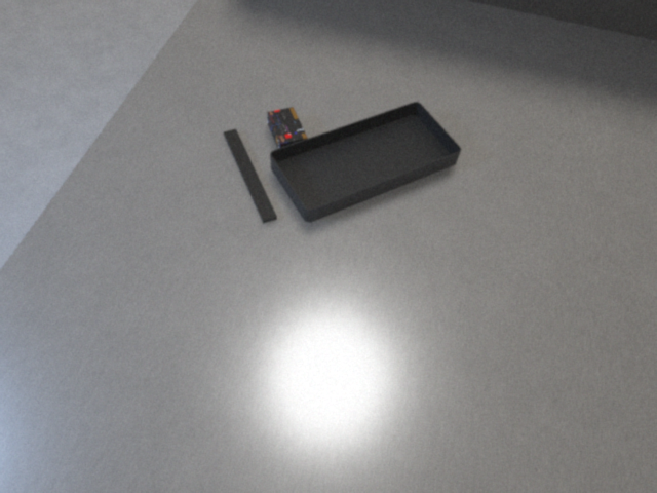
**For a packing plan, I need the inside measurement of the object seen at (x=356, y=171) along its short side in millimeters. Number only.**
123

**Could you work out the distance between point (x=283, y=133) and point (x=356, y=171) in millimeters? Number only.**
128

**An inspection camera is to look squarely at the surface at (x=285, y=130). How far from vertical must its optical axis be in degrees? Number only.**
0

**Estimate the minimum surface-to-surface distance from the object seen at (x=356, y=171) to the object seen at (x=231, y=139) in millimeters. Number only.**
25

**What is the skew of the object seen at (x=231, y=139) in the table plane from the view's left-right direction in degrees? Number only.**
67

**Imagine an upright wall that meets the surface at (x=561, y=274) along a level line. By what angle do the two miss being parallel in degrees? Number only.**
90

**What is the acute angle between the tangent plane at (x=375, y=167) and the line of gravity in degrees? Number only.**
90

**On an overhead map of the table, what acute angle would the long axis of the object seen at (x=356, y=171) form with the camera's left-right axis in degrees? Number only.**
29

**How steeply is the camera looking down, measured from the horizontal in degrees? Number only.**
55

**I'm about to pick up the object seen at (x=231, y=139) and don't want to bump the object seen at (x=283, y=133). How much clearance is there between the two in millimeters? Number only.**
49

